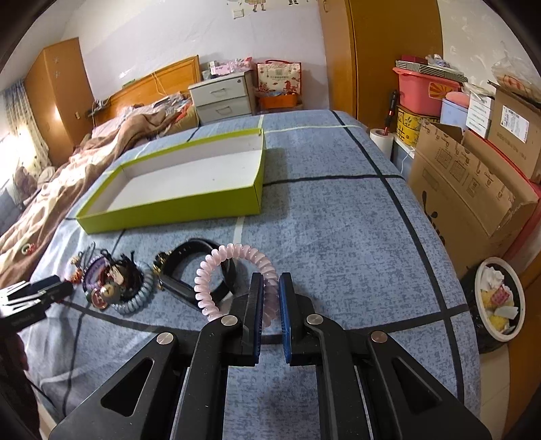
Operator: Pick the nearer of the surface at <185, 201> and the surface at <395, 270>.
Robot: the surface at <395, 270>
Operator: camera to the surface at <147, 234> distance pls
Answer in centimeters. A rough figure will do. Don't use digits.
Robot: twenty centimetres
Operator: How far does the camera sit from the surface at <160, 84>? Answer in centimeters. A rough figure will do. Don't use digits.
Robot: one hundred thirty-five centimetres
